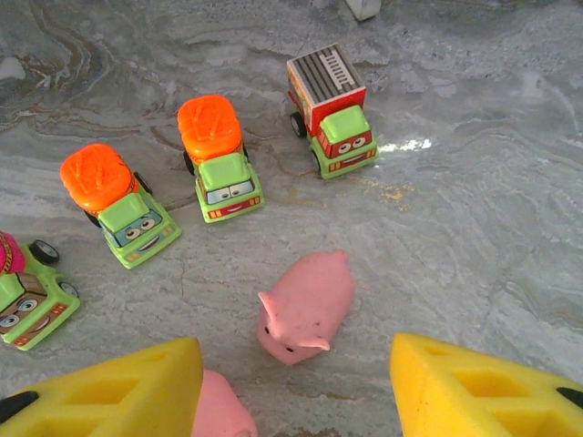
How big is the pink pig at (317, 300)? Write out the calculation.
Physical span ~ 4.5 cm
Endpoints: (263, 347), (350, 273)
Apparent span = sqrt((350 - 263)**2 + (347 - 273)**2) = 114 px
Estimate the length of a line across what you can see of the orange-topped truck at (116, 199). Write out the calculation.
Physical span ~ 5.4 cm
Endpoints: (79, 150), (155, 252)
Apparent span = sqrt((155 - 79)**2 + (252 - 150)**2) = 127 px
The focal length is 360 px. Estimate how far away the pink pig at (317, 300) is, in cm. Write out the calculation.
Depth = focal length * physical span / apparent span = 360 * 4.5 / 114 = 14.2 cm
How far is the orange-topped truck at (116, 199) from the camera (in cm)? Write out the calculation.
Depth = focal length * physical span / apparent span = 360 * 5.4 / 127 = 15.3 cm
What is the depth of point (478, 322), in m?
0.15
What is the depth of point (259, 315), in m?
0.16
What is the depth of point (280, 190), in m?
0.18
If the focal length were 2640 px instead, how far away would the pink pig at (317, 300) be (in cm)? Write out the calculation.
Depth = focal length * physical span / apparent span = 2640 * 4.5 / 114 = 104.2 cm
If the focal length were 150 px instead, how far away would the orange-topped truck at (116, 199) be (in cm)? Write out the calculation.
Depth = focal length * physical span / apparent span = 150 * 5.4 / 127 = 6.4 cm
